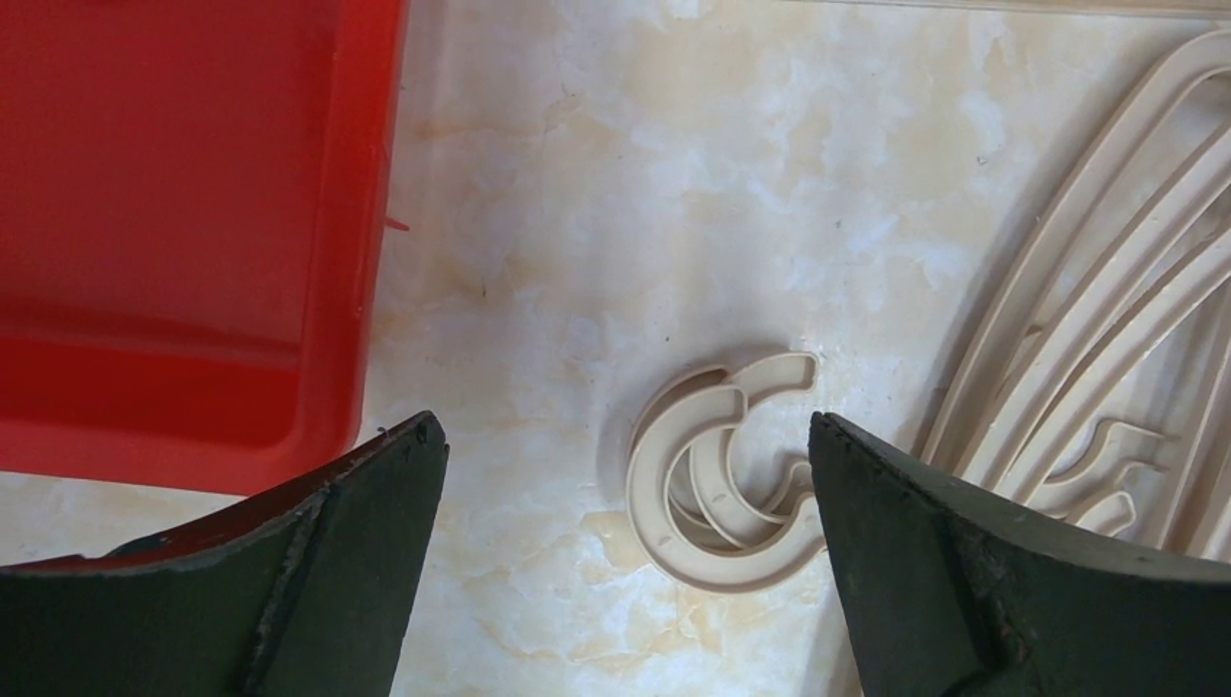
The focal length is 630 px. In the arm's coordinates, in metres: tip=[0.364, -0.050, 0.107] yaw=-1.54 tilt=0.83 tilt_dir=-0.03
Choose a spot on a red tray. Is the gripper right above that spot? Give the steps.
Red tray: pixel (198, 112)
Spot straight below the gripper: (610, 388)
Error right in the picture: about -0.143 m
Error up in the picture: about 0.097 m
Picture right, in the arm's axes = (cos(yaw), sin(yaw)) = (cos(-1.54), sin(-1.54)) = (0.031, -1.000)
Picture up, in the arm's axes = (-sin(yaw), cos(yaw)) = (1.000, 0.031)
Move = error right * picture right + error up * picture up = -0.143 * (0.031, -1.000) + 0.097 * (1.000, 0.031) = (0.093, 0.146) m
New position = tip + move = (0.364, -0.050) + (0.093, 0.146) = (0.457, 0.096) m
Length of the move = sqrt(0.093^2 + 0.146^2) = 0.173 m
Lined up (within 0.02 m)? 0.173 >= 0.02, so no
